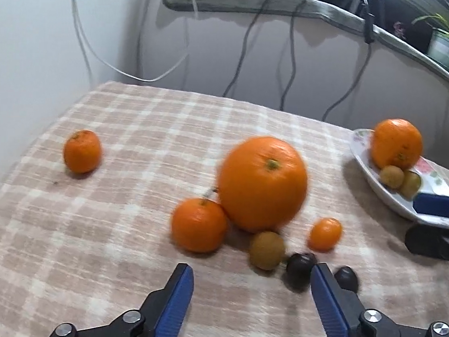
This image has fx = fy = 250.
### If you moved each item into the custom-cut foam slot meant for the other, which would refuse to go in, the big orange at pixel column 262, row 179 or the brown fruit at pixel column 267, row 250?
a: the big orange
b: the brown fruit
a: the big orange

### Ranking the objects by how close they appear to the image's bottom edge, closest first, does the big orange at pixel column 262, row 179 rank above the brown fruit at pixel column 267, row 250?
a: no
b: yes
a: no

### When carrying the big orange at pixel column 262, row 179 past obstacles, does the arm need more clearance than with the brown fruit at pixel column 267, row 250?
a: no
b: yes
b: yes

